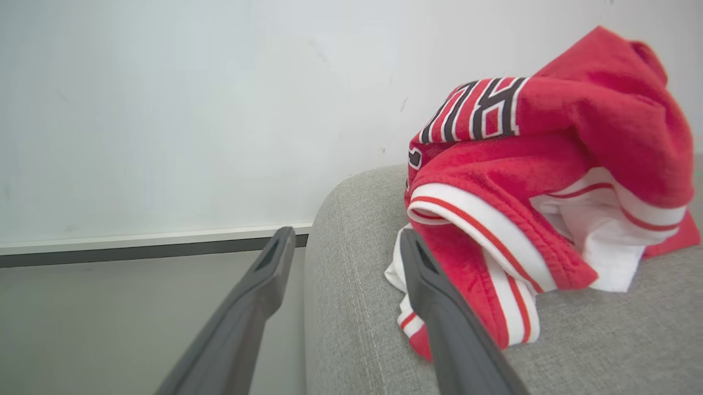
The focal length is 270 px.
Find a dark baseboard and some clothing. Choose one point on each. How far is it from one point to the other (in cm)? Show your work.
Dark baseboard: at (247, 244), depth: about 65.6 cm
Clothing: at (550, 184), depth: about 13.6 cm
Offset across the image: about 36.0 cm
Depth offset = 65.6 - 13.6 = 52.0 cm
Distance = sqrt(offset across the image^2 + depth offset^2) = sqrt(36.0^2 + 52.0^2) = 63.2 cm
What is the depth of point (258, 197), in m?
0.59
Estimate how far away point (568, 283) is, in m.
0.12
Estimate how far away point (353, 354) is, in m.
0.17
